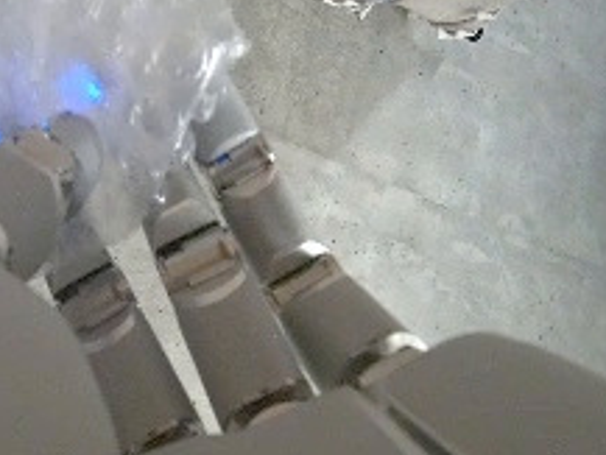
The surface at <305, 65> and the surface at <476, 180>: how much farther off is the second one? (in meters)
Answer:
0.168
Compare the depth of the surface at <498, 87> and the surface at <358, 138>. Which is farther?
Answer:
surface at <498, 87>
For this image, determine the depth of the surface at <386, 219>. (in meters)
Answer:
1.045
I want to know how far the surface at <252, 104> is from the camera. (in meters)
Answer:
0.925
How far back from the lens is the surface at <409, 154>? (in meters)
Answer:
1.076
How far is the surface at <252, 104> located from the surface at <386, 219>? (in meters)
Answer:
0.273
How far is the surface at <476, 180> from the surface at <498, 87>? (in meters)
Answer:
0.148
